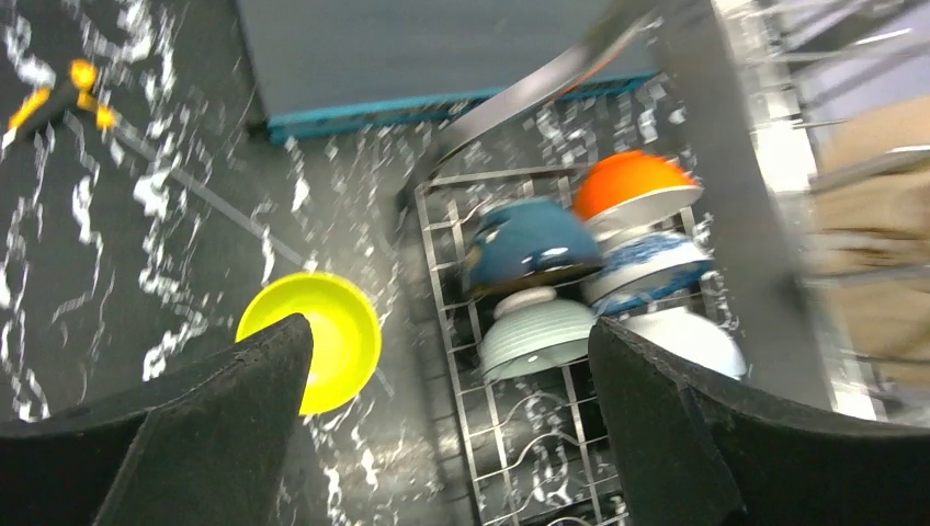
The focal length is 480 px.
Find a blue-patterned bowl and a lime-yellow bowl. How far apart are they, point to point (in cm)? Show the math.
Blue-patterned bowl: at (534, 249), depth: about 36.2 cm
Lime-yellow bowl: at (318, 295), depth: about 41.7 cm
Difference in the image plane: about 18.5 cm
Depth difference = 41.7 - 36.2 = 5.5 cm
Straight-line distance = sqrt(difference in the image plane^2 + depth difference^2) = sqrt(18.5^2 + 5.5^2) = 19.3 cm
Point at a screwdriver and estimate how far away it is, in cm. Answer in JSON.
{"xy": [49, 103], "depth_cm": 39.6}
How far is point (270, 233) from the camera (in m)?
0.441
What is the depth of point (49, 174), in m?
0.396
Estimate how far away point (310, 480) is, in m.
0.415
